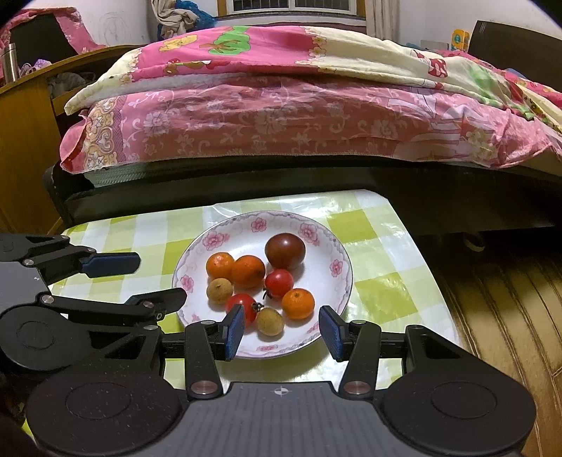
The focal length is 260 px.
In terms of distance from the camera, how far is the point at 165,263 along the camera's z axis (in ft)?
1.01

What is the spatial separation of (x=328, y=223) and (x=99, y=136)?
0.38 meters

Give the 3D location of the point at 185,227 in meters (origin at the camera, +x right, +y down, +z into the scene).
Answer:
(-0.135, -0.027, 0.344)

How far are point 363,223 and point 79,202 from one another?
0.46 m

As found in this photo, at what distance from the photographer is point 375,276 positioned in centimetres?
27.8

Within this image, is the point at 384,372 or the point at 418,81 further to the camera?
the point at 418,81

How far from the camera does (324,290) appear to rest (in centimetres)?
25.8

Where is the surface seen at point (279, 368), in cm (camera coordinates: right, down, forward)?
(-0.3, 10.8, 21.6)

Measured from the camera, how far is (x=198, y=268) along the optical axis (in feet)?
0.92

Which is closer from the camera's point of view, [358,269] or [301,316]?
[301,316]

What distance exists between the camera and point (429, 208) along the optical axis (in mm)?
408

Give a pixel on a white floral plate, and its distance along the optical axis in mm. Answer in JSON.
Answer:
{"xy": [334, 246], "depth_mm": 274}

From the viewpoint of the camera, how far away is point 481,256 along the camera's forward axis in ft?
2.10

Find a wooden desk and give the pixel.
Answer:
(25,141)

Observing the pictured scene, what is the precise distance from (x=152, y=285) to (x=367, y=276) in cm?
25.2

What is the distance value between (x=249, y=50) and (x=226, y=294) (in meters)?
0.38

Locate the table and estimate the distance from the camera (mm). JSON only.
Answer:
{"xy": [372, 225], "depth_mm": 329}

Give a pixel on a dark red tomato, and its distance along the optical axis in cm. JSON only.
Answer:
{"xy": [285, 250], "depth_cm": 26.3}

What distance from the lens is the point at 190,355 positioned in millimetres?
72

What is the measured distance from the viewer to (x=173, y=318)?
10.01 inches

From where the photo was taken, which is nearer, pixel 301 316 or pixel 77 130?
pixel 301 316
